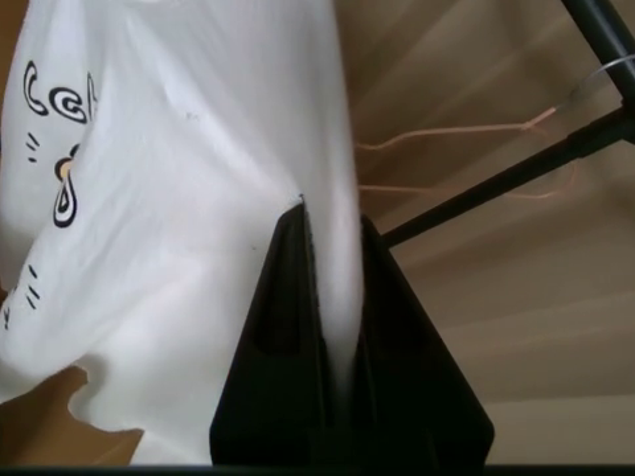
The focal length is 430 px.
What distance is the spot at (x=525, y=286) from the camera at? 695 millimetres.
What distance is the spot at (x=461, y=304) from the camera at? 808 millimetres.
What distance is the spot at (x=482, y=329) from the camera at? 802 millimetres.
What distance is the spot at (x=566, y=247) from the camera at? 620 millimetres.
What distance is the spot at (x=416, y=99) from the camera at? 672 millimetres.
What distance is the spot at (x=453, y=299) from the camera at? 813 millimetres.
